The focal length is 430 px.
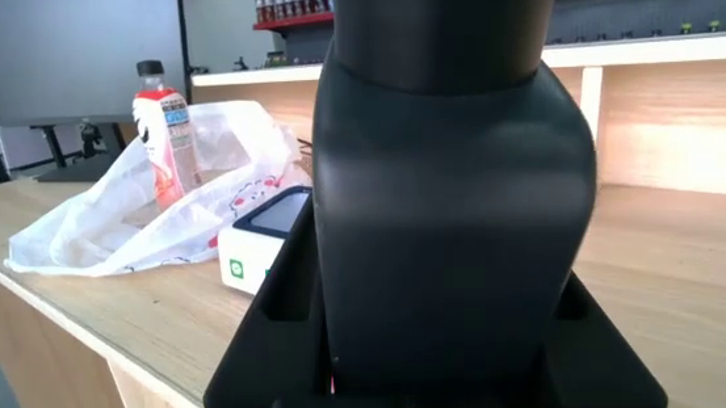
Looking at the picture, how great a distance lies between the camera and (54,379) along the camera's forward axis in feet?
3.397

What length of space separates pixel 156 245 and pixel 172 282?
0.048 meters

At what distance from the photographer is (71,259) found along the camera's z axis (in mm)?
493

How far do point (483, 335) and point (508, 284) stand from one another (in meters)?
0.012

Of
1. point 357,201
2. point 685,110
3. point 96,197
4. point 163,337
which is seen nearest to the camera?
point 357,201

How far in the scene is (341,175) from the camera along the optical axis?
5.4 centimetres

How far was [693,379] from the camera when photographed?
0.823 ft

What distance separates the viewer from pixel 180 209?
0.479 meters

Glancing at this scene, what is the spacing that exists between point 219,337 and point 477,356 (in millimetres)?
320

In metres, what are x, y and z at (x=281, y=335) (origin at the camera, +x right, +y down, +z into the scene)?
(-0.015, 0.024, 0.078)

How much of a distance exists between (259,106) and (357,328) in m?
0.593

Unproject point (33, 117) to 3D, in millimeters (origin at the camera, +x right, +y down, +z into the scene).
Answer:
(-765, -202, 1035)

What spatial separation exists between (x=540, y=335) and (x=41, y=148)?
1.540m

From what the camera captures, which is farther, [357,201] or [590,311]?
[590,311]

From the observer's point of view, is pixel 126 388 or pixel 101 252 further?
pixel 101 252

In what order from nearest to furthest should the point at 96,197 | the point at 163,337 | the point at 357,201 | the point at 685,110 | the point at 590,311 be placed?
1. the point at 357,201
2. the point at 590,311
3. the point at 163,337
4. the point at 685,110
5. the point at 96,197

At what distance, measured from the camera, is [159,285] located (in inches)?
17.41

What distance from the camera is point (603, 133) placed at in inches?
19.94

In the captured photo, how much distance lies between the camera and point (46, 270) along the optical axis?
0.457 meters

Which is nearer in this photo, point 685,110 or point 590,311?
point 590,311

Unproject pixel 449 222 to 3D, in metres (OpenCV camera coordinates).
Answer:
(0.011, 0.002, 0.054)

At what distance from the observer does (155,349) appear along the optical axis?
34.9cm

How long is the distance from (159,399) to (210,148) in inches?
16.55
